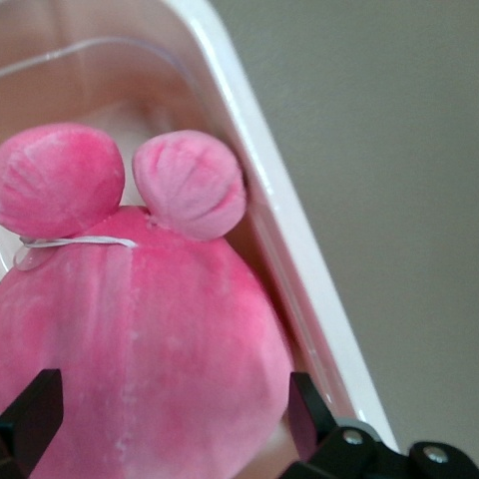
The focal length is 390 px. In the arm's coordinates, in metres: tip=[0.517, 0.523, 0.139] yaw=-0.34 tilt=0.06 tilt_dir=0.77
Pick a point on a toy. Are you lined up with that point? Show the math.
Toy: at (134, 330)
Spot straight below the gripper: (180, 372)
Gap right in the picture ~ -0.020 m
Gap up in the picture ~ 0.018 m
Picture right, in the arm's axes = (cos(yaw), sin(yaw)) = (cos(-0.34), sin(-0.34)) = (0.943, -0.333)
Picture up, in the arm's axes = (-sin(yaw), cos(yaw)) = (0.333, 0.943)
Move = gap right * picture right + gap up * picture up = -0.020 * (0.943, -0.333) + 0.018 * (0.333, 0.943) = (-0.013, 0.024) m
New position = tip + move = (0.517, 0.523) + (-0.013, 0.024) = (0.504, 0.547) m
Length of the move = sqrt((-0.013)**2 + 0.024**2) = 0.027 m
Lined up (within 0.02 m)? 0.027 >= 0.02, so no
